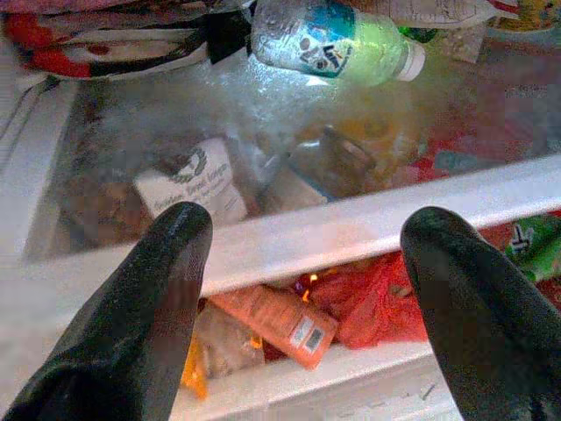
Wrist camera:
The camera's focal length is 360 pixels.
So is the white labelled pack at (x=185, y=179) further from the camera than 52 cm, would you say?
no
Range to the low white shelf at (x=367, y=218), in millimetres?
191 mm
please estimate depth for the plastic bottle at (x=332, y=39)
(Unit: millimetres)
265 mm
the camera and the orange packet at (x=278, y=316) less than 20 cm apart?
no
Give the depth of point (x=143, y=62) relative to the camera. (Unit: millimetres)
259 mm
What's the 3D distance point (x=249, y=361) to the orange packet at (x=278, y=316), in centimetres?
5.1 cm
